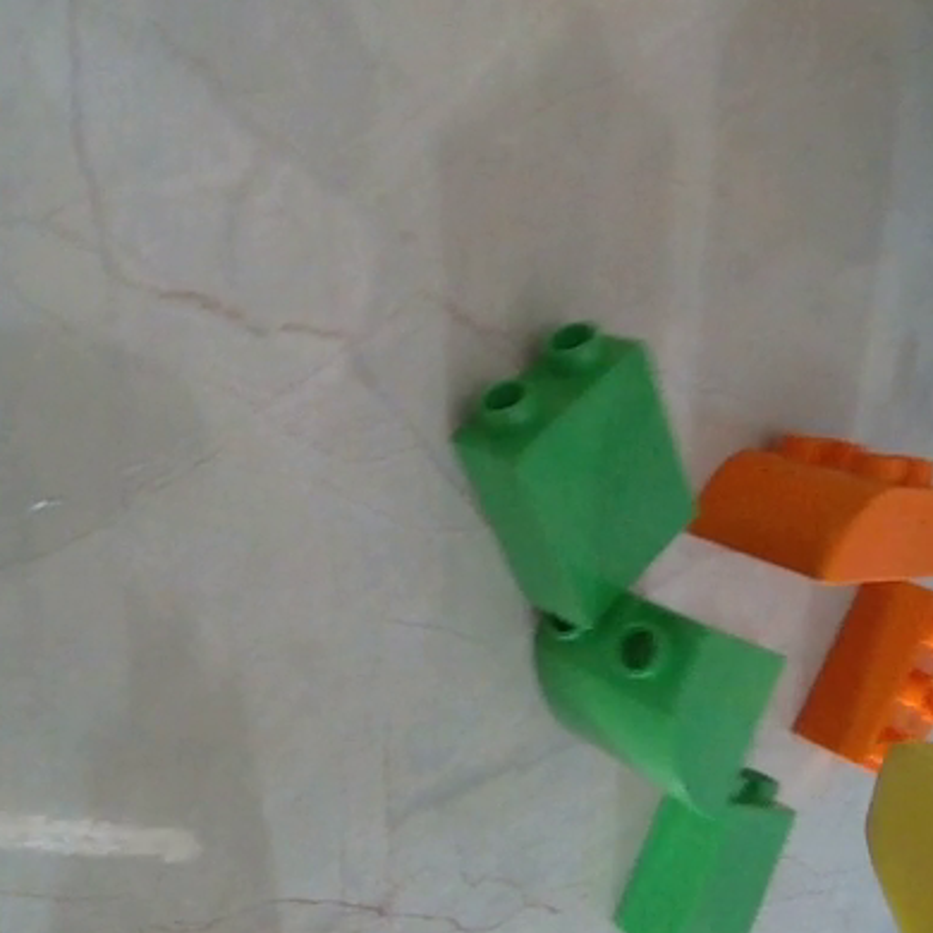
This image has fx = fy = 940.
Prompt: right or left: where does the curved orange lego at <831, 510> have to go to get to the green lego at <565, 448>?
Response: left

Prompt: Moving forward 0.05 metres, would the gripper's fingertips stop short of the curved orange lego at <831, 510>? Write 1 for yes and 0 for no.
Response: 1

